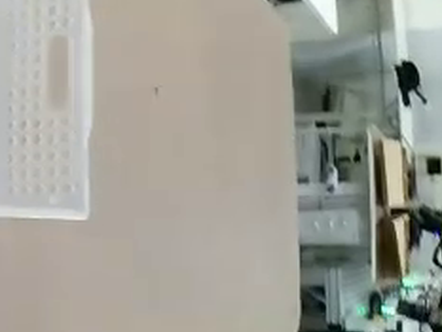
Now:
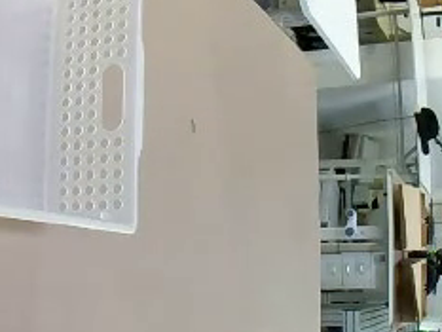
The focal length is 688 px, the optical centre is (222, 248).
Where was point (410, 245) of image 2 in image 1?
[392, 201]
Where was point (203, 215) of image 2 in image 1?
[169, 187]
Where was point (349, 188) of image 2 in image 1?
[331, 142]
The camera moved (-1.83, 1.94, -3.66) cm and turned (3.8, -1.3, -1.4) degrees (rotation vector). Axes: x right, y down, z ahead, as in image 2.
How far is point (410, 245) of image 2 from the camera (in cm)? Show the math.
Match in image 1: (392, 201)
Lens distortion: too large to triangulate
Depth by eye: about 269.8 cm
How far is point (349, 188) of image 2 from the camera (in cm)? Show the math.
Match in image 1: (331, 142)
Lens distortion: small
With the camera's turn undone = (331, 142) rotated by (-3.8, 1.3, 1.4) degrees = (348, 191)
Shift in y = 191 - 188 = 3 px, too small to triangulate
Depth by eye: about 407.2 cm
